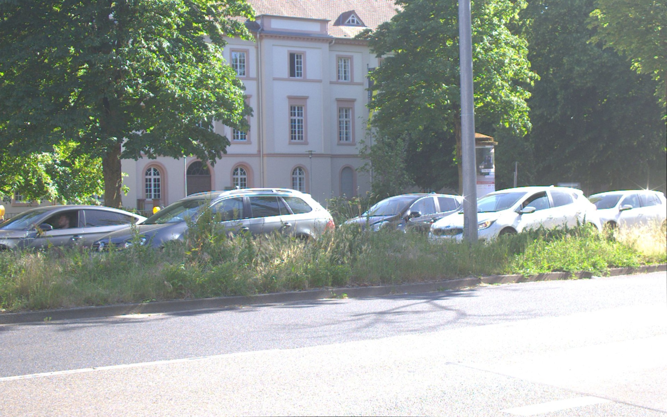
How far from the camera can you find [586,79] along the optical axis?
55369 mm

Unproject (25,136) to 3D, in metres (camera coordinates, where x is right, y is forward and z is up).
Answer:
(-9.15, 35.63, 2.01)

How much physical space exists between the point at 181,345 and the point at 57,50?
81.1 feet

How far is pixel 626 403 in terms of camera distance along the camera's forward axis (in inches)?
352

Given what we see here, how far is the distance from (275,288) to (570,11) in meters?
44.2

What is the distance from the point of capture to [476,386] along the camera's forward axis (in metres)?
9.54

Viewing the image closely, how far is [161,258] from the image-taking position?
16219mm

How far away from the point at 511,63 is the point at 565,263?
2358 cm

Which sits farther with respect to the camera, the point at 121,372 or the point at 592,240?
the point at 592,240

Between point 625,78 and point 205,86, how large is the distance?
26.5 metres

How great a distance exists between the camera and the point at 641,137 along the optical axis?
5522 cm

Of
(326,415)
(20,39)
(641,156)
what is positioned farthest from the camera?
(641,156)

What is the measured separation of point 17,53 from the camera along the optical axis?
35.1 meters

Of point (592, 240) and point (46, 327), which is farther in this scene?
point (592, 240)

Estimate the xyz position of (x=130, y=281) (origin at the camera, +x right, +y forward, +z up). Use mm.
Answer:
(-2551, 15159, -983)

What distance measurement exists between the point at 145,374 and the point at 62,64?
3435 cm

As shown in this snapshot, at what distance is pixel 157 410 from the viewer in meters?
8.46

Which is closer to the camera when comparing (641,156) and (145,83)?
(145,83)

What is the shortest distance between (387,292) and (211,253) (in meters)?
2.60

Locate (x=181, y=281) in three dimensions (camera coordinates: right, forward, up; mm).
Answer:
(-1914, 15204, -983)

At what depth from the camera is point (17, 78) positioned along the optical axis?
37.1m

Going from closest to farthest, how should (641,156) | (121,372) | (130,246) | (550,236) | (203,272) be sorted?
1. (121,372)
2. (203,272)
3. (130,246)
4. (550,236)
5. (641,156)

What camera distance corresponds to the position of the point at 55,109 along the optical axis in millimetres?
34552
